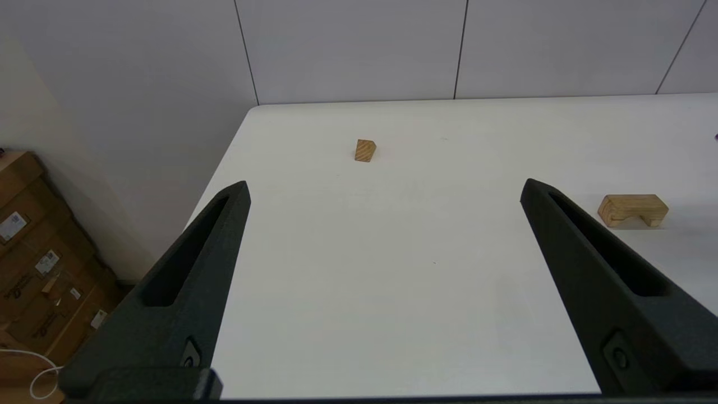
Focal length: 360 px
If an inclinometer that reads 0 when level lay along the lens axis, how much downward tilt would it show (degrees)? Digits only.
40

